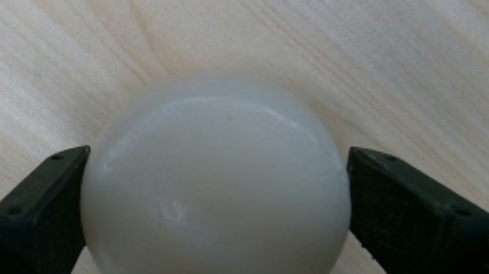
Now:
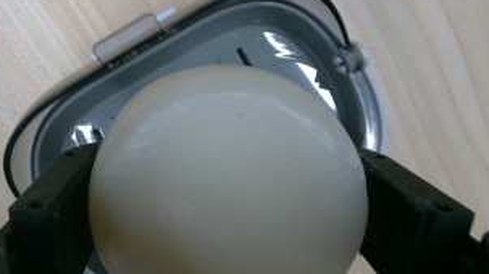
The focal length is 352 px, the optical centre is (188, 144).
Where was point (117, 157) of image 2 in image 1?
moved
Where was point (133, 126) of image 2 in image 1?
moved
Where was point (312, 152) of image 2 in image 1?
moved
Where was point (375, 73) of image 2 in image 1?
out of view
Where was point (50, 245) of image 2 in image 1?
on the gripper
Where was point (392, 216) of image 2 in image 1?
on the gripper
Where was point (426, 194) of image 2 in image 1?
on the gripper
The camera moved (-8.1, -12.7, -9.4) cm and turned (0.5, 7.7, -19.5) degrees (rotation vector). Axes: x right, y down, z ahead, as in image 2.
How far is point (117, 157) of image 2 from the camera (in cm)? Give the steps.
Match in image 1: it moved, so can't triangulate
Depth by eye ~ 7.5 cm
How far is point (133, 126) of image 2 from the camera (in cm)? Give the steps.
Match in image 1: it moved, so can't triangulate
Depth by eye ~ 7.3 cm
